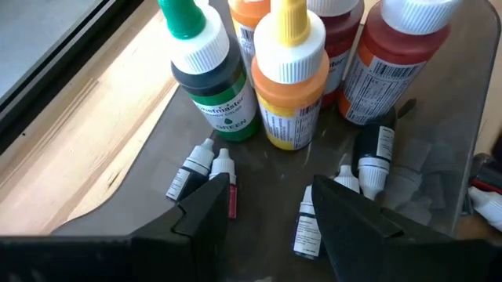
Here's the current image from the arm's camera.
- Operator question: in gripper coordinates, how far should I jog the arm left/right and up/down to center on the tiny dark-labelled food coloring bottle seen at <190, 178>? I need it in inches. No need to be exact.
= left 2, then down 1
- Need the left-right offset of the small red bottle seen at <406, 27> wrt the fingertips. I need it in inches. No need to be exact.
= right 2
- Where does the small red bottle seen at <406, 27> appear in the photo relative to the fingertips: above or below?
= above
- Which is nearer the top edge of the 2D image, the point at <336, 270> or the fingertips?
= the fingertips
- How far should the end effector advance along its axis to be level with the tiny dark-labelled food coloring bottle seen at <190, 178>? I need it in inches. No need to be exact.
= 2
